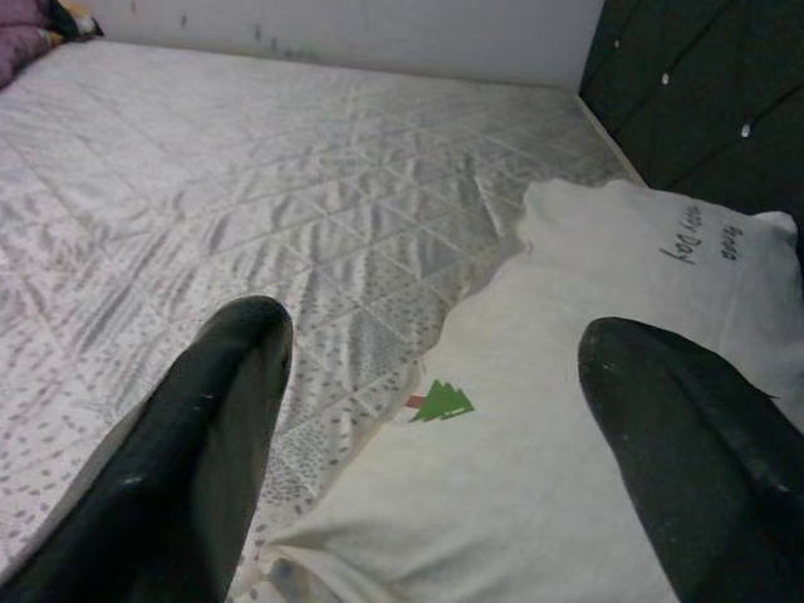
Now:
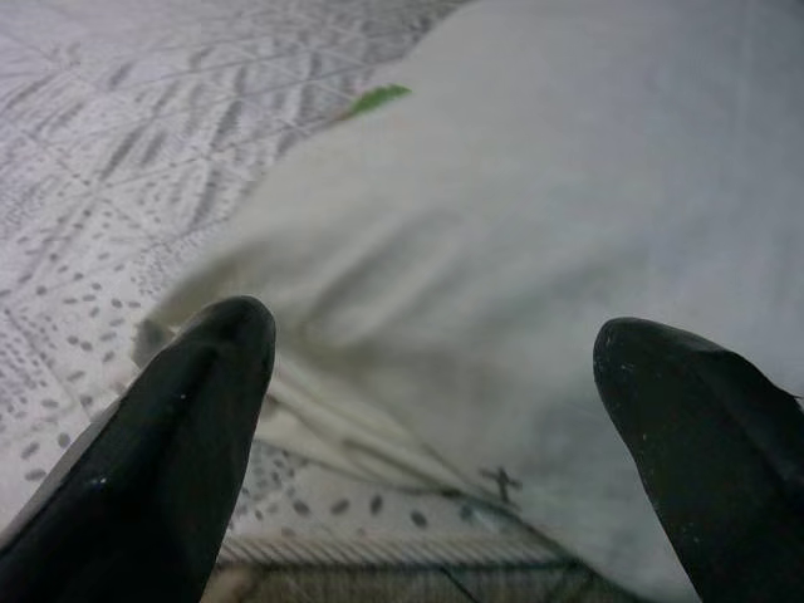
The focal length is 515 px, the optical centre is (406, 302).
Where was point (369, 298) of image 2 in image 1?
[440, 586]
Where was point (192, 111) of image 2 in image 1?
[279, 283]
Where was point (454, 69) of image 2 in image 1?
[502, 393]
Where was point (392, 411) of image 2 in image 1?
out of view
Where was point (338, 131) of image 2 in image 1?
[419, 433]
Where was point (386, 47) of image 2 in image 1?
[435, 198]
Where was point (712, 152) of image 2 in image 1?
hidden
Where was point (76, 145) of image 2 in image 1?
[192, 322]
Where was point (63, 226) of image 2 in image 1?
hidden
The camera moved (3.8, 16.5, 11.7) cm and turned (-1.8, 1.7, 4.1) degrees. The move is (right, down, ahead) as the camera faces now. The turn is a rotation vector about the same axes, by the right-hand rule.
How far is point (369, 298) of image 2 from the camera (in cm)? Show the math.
Same point in image 1: (440, 586)
Lens distortion: small
With the camera's turn undone = (440, 586) rotated by (1.8, -1.7, -4.1) degrees = (444, 562)
Disparity in y = 562 - 298 = 264 px
Pixels from centre = 562 - 302 = 260 px
Depth = (focal length × move down - pixels from centre × move ahead) / disparity = (515 × 16.5 - 260 × 11.7) / 264 = (8497.5 - 3042) / 264 = 5455.5 / 264 = 20.7 cm
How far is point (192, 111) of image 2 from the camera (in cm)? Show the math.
Same point in image 1: (279, 283)
Lens distortion: small
With the camera's turn undone = (279, 283) rotated by (1.8, -1.7, -4.1) degrees = (261, 276)
Disparity in y = 276 - 111 = 165 px
Pixels from centre = 276 - 302 = -26 px
Depth = (focal length × move down - pixels from centre × move ahead) / disparity = (515 × 16.5 - (-26) × 11.7) / 165 = (8497.5 - (-304.2)) / 165 = 8801.7 / 165 = 53.3 cm
